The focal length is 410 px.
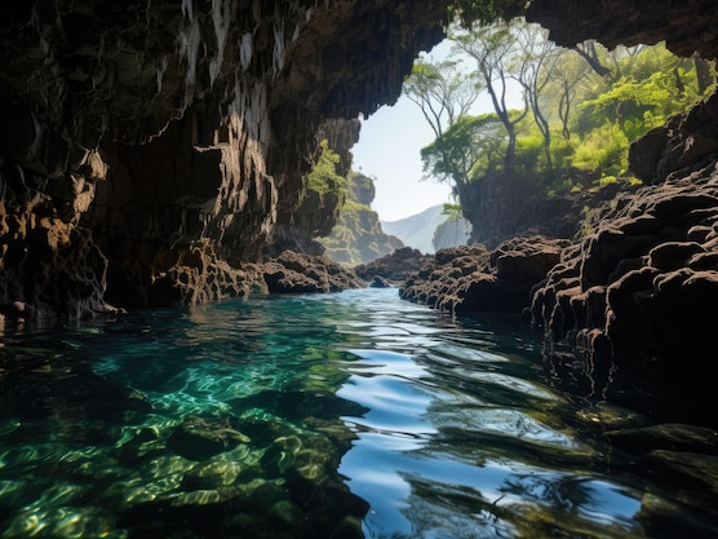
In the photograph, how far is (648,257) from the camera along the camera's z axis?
18.6 feet

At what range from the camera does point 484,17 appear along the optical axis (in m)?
21.8

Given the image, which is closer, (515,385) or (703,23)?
(515,385)

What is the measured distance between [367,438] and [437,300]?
12.4m

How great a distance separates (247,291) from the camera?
18.3 m

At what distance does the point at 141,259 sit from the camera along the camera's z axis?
12.4m

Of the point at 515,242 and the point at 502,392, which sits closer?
the point at 502,392

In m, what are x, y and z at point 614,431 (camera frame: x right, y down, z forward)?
(1.88, 1.19, 3.02)

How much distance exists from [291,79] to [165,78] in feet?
36.6

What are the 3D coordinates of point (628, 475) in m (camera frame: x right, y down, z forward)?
(1.53, 1.17, 2.33)

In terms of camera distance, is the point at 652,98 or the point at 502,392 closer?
the point at 502,392

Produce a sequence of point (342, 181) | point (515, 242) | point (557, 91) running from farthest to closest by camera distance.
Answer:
point (557, 91)
point (342, 181)
point (515, 242)

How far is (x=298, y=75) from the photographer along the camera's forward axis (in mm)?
19152

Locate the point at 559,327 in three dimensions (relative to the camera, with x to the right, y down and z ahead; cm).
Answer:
(370, 107, 756)

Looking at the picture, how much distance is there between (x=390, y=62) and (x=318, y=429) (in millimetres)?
21965

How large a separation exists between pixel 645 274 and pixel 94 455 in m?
6.02

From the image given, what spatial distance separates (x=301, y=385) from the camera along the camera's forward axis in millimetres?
4037

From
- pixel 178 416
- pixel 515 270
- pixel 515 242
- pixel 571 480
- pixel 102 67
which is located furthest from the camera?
pixel 515 242

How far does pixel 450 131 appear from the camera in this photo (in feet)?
140

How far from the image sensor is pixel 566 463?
247cm

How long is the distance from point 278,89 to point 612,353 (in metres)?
17.4

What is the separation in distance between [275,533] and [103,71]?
7667 mm

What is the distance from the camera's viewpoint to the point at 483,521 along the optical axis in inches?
73.3
